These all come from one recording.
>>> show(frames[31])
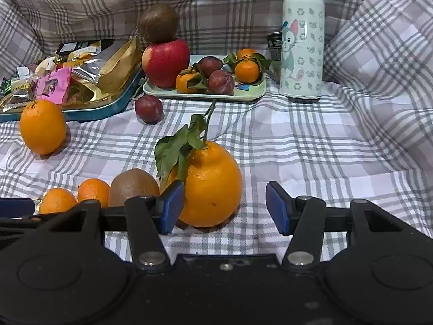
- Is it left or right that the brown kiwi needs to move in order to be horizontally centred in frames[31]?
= right
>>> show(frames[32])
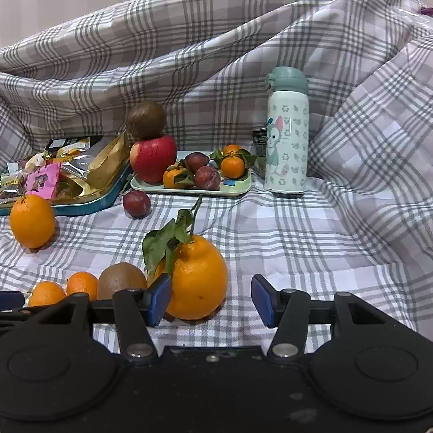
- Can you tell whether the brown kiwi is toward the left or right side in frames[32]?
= left
